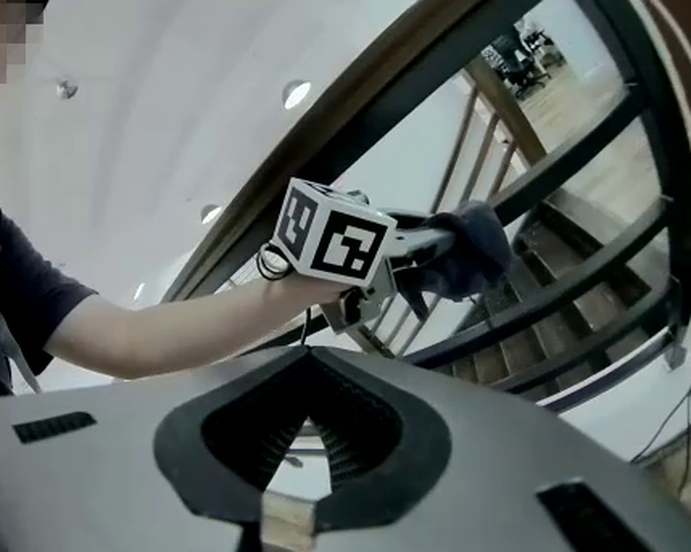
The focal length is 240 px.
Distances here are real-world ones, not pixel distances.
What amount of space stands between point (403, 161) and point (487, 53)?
3182 millimetres

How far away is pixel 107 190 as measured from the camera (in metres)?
2.66

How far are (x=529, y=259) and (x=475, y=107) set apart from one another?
1.05m

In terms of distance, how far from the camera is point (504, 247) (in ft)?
0.88

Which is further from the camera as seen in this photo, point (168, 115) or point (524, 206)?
point (168, 115)

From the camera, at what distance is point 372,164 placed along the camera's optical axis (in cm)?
163.3

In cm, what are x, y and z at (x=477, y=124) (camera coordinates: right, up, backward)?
(89.1, 94.3, -131.6)

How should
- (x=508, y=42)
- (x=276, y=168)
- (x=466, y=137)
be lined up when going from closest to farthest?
(x=276, y=168)
(x=466, y=137)
(x=508, y=42)

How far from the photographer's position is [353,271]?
0.21m

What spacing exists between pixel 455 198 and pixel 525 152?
565mm

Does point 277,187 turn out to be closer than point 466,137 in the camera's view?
Yes

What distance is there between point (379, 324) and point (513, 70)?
153.48 inches

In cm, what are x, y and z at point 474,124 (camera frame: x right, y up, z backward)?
(87.0, 94.5, -132.0)

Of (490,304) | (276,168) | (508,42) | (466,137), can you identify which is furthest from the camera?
(508,42)

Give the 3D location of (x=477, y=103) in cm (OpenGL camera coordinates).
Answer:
(87.8, 105.1, -123.4)

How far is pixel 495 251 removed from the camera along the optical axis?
269 millimetres

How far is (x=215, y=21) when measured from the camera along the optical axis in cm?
179.4

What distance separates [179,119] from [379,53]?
4290 millimetres

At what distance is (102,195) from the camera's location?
2636 mm

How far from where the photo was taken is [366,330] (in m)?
2.49

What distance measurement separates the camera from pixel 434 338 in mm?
2315

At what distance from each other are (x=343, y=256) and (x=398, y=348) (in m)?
2.49

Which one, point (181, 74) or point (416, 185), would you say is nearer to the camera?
point (416, 185)
